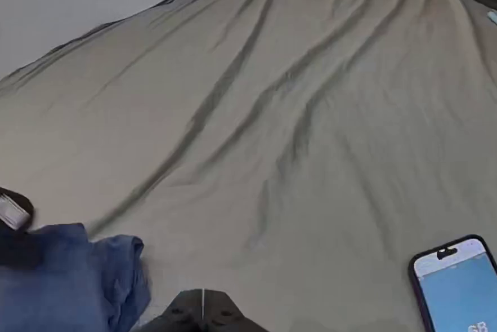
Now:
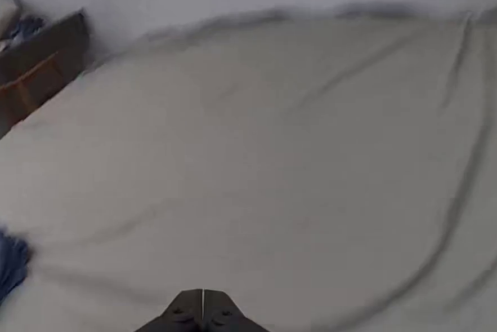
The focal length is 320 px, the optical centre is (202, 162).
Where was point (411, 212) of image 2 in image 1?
[171, 132]
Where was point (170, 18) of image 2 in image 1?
[18, 56]
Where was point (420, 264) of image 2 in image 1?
[173, 163]
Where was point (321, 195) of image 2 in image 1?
[107, 145]
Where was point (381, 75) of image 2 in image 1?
[172, 44]
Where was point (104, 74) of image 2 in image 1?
out of view
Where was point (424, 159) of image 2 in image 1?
[189, 92]
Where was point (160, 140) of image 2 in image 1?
[8, 154]
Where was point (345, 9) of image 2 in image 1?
[160, 1]
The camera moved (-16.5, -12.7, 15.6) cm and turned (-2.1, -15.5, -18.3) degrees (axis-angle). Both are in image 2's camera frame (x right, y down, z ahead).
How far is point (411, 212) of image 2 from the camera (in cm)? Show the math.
Match in image 1: (171, 132)
Lens distortion: too large to triangulate
Depth by eye ≈ 36.0 cm
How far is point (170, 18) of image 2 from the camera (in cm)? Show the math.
Match in image 1: (18, 56)
Lens distortion: too large to triangulate
Depth by eye ≈ 143.7 cm
